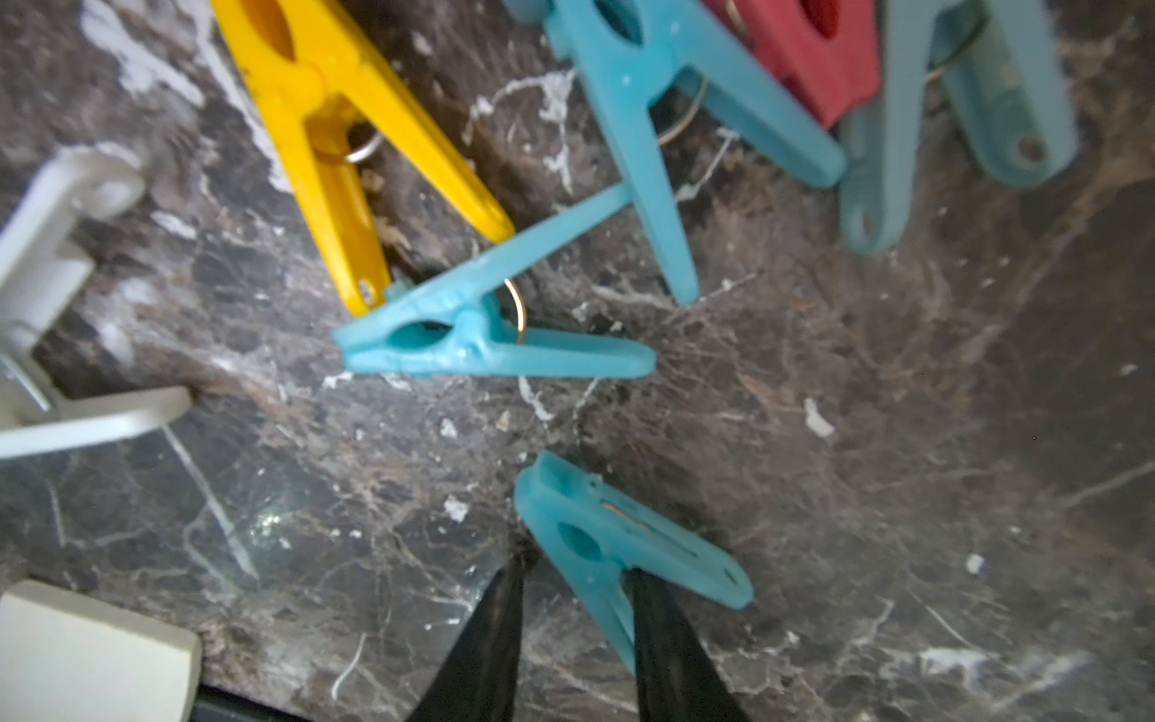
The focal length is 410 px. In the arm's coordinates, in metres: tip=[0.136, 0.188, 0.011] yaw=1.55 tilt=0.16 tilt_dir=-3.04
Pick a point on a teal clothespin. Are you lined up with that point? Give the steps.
Teal clothespin: pixel (625, 550)
Going straight down, the gripper lands at: (578, 589)
Offset right in the image ≈ 0.010 m
Offset up in the image ≈ 0.018 m
Image right, in the arm's axes = (cos(yaw), sin(yaw)) = (cos(1.55), sin(1.55)) = (0.021, 1.000)
Image up, in the arm's axes = (-sin(yaw), cos(yaw)) = (-1.000, 0.021)
Move = offset right · image right + offset up · image up = 0.010 · (0.021, 1.000) + 0.018 · (-1.000, 0.021) = (-0.018, 0.010) m
New position = tip + move = (0.136, 0.188) + (-0.018, 0.010) = (0.118, 0.198) m
Distance to move = √((-0.018)² + 0.010²) = 0.021 m
Lined up (within 0.02 m)? 0.021 ≥ 0.02, so no
